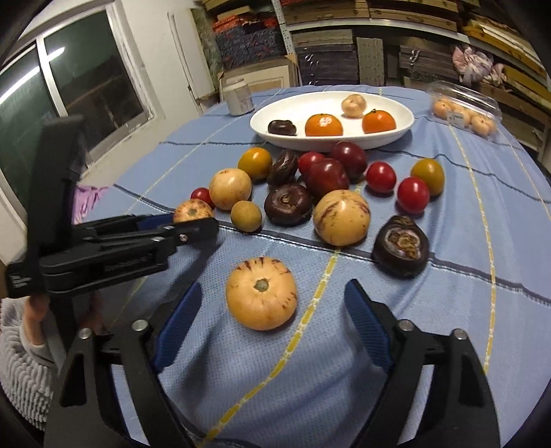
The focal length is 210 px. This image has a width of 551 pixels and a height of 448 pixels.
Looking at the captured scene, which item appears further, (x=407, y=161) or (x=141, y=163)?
(x=141, y=163)

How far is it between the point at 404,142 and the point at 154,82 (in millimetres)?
1499

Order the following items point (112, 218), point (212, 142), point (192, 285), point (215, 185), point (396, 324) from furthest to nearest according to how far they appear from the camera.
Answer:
1. point (212, 142)
2. point (215, 185)
3. point (112, 218)
4. point (192, 285)
5. point (396, 324)

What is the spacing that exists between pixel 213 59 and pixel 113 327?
1.840 m

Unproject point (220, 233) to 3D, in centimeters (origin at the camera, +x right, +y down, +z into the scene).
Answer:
(-5.0, 0.7, 20.2)

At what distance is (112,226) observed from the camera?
5.83 inches

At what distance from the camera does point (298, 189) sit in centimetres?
18.6

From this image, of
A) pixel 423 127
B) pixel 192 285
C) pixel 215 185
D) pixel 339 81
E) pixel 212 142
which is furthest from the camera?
pixel 339 81

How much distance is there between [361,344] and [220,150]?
34.4 centimetres

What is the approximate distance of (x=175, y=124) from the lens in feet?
4.150

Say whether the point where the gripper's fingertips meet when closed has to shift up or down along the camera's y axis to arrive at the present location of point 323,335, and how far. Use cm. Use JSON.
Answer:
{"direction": "down", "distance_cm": 3.2}

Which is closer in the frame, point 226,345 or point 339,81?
point 226,345

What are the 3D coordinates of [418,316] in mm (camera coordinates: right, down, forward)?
(96, 59, 106)

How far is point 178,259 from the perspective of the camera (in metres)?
0.191

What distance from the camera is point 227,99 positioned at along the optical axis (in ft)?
1.460

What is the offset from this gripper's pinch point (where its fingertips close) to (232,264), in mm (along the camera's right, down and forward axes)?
(-34, -5, 44)

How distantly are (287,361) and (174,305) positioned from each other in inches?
3.00

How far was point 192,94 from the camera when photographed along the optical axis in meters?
1.270

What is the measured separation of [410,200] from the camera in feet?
0.493

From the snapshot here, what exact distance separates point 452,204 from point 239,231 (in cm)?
21.8

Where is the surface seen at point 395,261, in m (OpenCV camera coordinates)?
(0.081, 0.023, 0.122)

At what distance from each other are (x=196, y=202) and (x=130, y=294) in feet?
0.395

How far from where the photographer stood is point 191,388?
0.347 ft

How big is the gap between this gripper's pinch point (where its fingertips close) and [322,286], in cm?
3.7

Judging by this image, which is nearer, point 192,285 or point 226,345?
point 192,285

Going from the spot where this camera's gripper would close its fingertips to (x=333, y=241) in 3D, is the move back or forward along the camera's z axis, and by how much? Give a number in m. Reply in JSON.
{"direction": "forward", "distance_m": 0.022}

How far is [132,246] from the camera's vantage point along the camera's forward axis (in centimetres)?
9.9
